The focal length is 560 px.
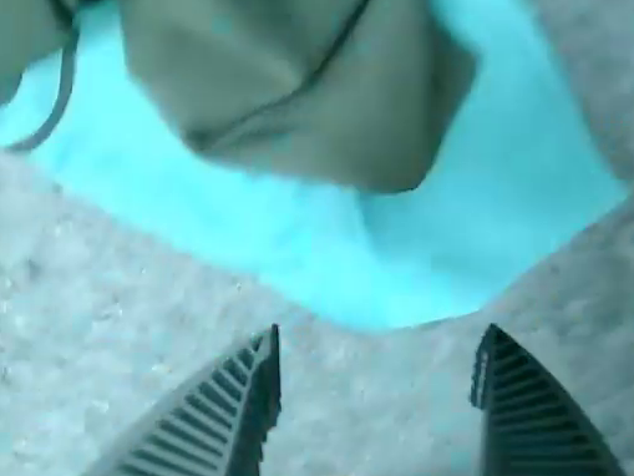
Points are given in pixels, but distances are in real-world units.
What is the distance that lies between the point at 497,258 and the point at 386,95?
8.2cm

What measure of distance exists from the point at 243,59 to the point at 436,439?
0.176 m

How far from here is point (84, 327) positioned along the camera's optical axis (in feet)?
0.728

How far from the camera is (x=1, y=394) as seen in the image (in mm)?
230

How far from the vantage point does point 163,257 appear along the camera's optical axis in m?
0.214

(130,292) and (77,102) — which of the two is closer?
(77,102)

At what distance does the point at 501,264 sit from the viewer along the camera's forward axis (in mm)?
205

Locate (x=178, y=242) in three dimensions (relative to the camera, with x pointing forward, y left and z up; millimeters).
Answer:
(197, 48, -2)

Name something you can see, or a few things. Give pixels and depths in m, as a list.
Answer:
- dark grey shirt [283,66]: 0.142 m

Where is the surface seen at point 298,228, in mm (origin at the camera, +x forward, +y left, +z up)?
(185, 6, 3)

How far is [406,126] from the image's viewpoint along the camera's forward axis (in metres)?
0.157

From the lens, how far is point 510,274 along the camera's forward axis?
0.676ft

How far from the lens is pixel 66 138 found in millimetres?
188

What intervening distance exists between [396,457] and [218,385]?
159mm

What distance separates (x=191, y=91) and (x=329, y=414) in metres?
0.145

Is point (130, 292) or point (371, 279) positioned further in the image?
point (130, 292)

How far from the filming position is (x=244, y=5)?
132 mm

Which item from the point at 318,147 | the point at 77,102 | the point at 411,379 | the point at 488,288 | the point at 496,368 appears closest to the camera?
the point at 496,368
